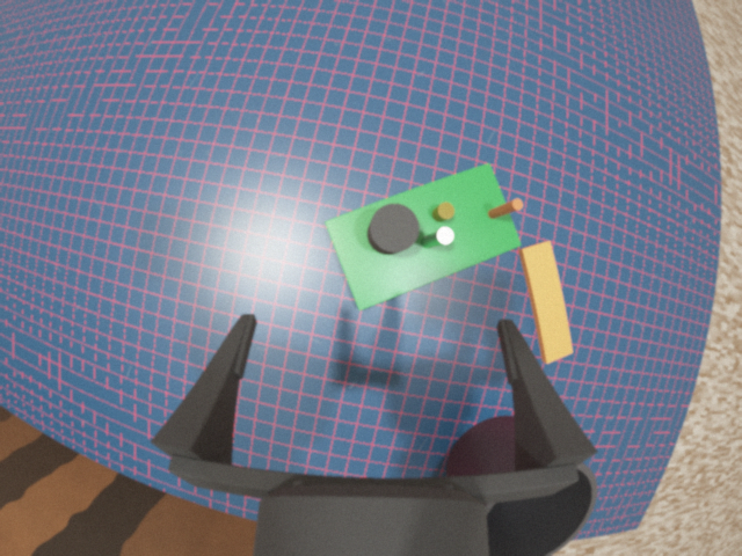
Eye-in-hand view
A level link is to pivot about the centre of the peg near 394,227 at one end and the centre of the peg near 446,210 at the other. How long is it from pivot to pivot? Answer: 4 cm
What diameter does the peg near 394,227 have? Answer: 3 cm
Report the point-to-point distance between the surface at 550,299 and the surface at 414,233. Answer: 14 cm
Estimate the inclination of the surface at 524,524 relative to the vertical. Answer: 2°
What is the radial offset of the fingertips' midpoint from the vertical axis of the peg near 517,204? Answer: 12 cm
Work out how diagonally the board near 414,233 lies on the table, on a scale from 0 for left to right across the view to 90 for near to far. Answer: 21°
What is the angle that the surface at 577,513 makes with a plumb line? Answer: 1°
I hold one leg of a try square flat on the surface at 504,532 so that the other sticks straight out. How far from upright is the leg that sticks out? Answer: 89°
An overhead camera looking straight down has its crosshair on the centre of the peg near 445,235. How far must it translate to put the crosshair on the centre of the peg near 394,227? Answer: 3 cm
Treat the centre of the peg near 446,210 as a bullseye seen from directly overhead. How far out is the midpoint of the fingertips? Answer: 8 cm
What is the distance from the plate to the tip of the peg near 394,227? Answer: 4 cm
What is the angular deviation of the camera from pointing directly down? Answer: 3°
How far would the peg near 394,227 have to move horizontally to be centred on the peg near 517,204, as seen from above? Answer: 8 cm
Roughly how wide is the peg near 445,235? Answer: 1 cm
